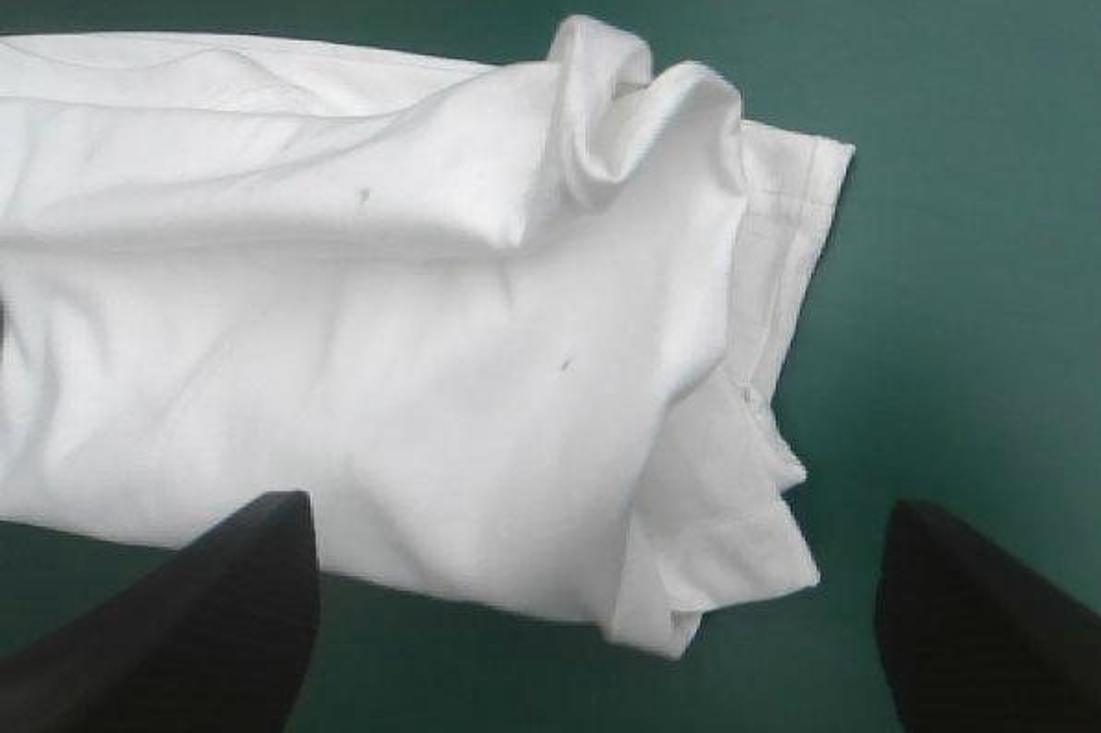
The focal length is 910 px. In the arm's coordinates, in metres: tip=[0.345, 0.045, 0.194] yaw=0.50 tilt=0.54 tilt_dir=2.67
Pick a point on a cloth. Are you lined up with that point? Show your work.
Cloth: at (580, 386)
Going straight down, the gripper lands at: (732, 483)
Gap right in the picture ≈ -0.032 m
Gap up in the picture ≈ 0.023 m
Picture right, in the arm's axes = (cos(yaw), sin(yaw)) = (cos(0.50), sin(0.50)) = (0.878, 0.479)
Picture up, in the arm's axes = (-sin(yaw), cos(yaw)) = (-0.479, 0.878)
Move = gap right · picture right + gap up · picture up = -0.032 · (0.878, 0.479) + 0.023 · (-0.479, 0.878) = (-0.039, 0.005) m
New position = tip + move = (0.345, 0.045) + (-0.039, 0.005) = (0.306, 0.050) m
Distance to move = √((-0.039)² + 0.005²) = 0.039 m
Lined up (within 0.02 m)? 0.039 ≥ 0.02, so no
